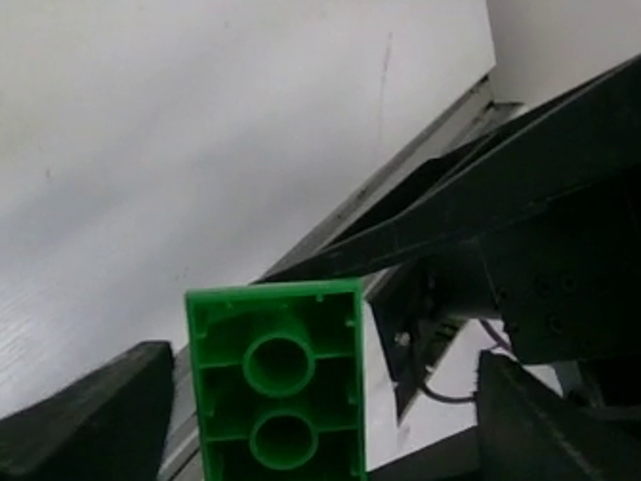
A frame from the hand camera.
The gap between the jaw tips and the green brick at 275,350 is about 1.1 centimetres.
